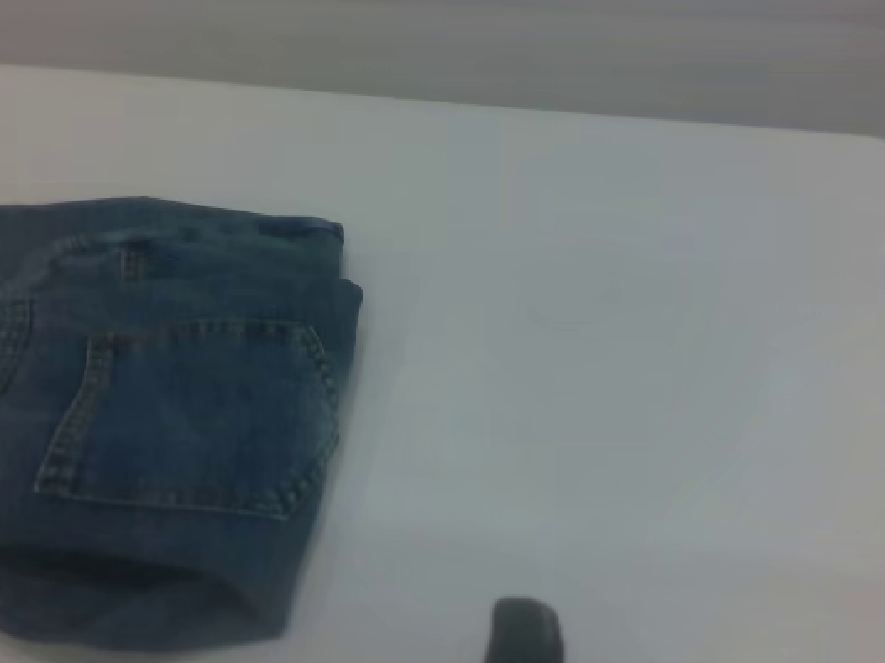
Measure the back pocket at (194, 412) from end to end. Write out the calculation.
True size ~ 12.8 cm
Edge pixels: (73, 401), (336, 425)
Apparent size = sqrt((336 - 73)**2 + (425 - 401)**2) = 264 px
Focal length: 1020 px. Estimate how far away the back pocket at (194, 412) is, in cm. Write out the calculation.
Distance from the camera = focal length * true size / apparent size = 1020 * 12.8 / 264 = 49.5 cm
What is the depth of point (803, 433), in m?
0.556
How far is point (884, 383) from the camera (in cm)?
58.0
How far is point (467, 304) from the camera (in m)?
0.619
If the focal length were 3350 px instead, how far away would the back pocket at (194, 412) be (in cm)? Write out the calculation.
Distance from the camera = focal length * true size / apparent size = 3350 * 12.8 / 264 = 162.4 cm
